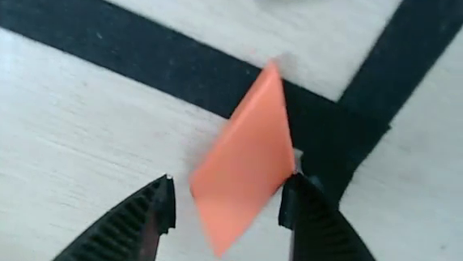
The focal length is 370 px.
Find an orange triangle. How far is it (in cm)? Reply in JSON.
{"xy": [248, 163], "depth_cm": 11.6}
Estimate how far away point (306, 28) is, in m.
0.100
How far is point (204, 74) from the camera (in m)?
0.108
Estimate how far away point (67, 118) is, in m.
0.118
